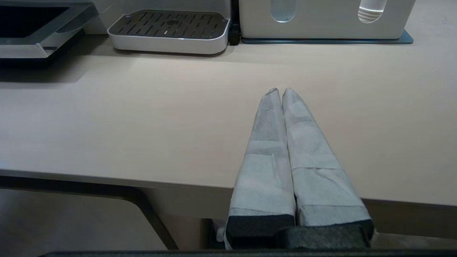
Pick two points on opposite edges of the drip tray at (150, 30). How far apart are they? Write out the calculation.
Actual size ~ 19.1 cm
Opposite edges: (109, 28), (226, 34)
Size in the image = sqrt((226 - 109)**2 + (34 - 28)**2) = 117 px
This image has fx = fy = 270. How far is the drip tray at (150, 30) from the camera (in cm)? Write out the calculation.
Distance = focal length * actual size / size in the image = 270 * 19.1 / 117 = 44.1 cm
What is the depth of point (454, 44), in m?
0.46
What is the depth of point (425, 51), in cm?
44.2
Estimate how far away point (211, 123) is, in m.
0.32
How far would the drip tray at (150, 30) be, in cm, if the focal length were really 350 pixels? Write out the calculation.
Distance = focal length * actual size / size in the image = 350 * 19.1 / 117 = 57.1 cm
